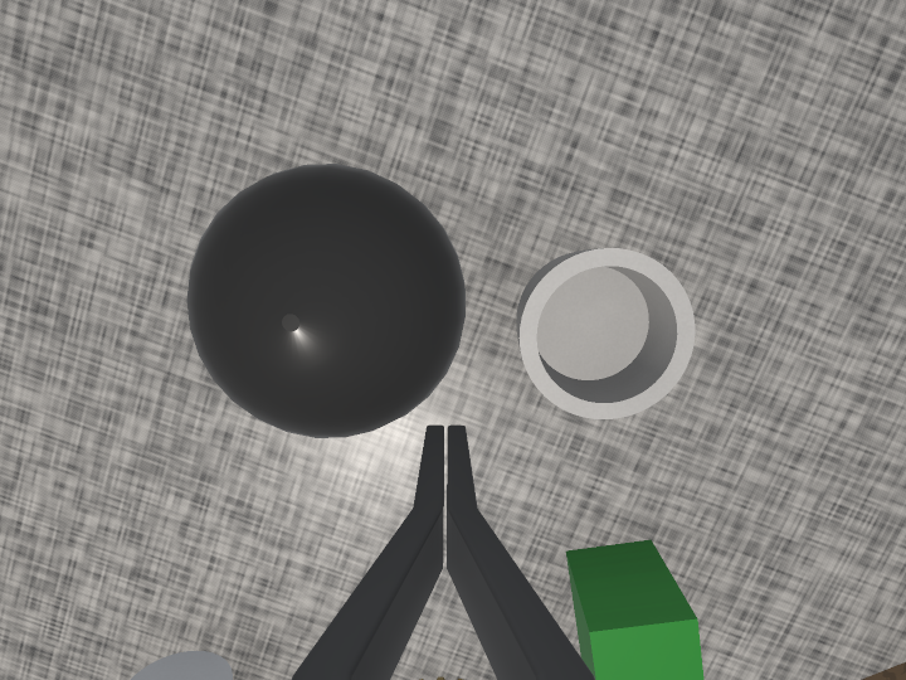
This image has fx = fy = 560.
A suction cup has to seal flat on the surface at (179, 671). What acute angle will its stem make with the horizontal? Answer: 0°
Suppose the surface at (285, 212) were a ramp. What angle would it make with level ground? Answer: 37°
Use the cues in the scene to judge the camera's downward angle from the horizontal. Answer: 80°
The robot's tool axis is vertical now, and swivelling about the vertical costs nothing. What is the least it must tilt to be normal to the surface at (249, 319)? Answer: 12°
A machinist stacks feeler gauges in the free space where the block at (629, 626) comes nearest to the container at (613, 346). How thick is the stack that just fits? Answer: 2.1in
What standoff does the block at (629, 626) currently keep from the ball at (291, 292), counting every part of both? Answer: 3.0in
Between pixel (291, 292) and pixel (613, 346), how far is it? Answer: 3.9in
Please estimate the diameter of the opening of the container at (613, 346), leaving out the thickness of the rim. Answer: 1.4in
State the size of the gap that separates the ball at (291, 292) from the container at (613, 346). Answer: 0.6in
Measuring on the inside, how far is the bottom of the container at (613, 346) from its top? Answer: 0.8in
